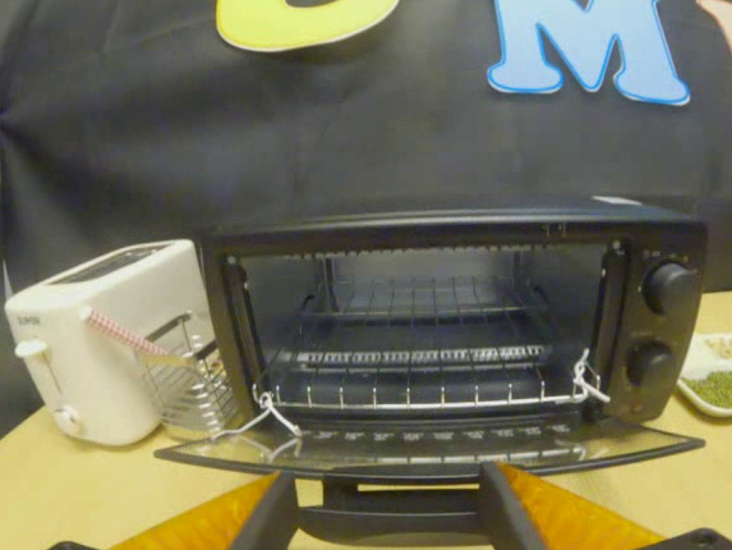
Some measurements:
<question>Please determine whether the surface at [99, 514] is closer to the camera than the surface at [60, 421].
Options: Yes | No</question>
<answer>Yes</answer>
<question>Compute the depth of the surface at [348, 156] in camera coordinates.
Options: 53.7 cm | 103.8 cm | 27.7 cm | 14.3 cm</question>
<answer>53.7 cm</answer>
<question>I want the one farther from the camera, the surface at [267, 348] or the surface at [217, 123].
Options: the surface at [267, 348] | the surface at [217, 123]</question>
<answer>the surface at [217, 123]</answer>
